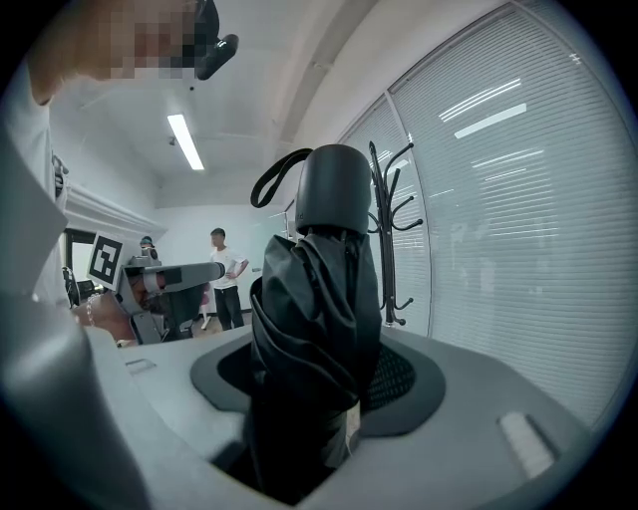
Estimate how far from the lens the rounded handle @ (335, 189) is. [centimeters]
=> 8.9 cm
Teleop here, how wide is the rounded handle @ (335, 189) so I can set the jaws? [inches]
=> 1.9 in
